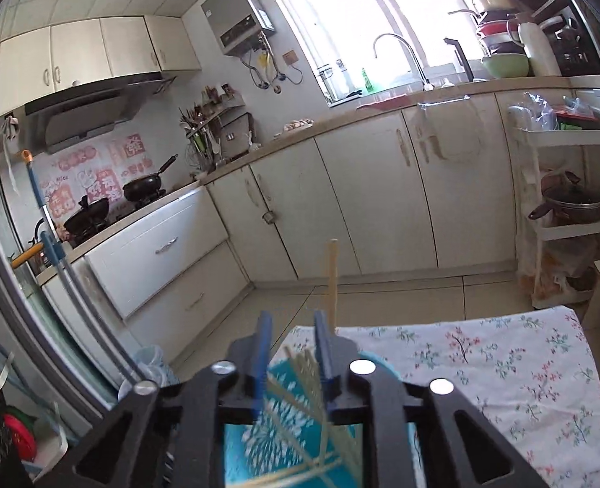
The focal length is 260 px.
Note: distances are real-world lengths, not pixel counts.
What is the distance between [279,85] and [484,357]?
66.42 inches

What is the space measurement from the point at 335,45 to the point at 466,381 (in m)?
1.664

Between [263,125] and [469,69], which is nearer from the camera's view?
[469,69]

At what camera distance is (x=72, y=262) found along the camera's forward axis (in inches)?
29.05

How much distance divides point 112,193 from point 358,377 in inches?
72.23

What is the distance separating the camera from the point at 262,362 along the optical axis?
84 millimetres

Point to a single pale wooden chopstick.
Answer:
(331, 285)

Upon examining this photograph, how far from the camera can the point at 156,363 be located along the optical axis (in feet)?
2.643

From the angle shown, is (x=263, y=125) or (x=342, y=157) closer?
(x=342, y=157)

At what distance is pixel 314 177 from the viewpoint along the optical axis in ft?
3.520

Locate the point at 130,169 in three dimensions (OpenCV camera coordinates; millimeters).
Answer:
(-1183, -537, 1473)

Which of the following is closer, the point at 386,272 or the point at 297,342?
the point at 297,342

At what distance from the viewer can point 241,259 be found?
1.524m

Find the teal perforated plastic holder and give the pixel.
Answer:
(294,445)

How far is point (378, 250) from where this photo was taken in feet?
3.634

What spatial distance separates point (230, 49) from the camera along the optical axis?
49.11 inches

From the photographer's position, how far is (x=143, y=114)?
1.535m

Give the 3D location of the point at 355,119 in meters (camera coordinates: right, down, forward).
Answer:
(0.210, -0.468, 0.874)

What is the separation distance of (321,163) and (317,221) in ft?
0.895
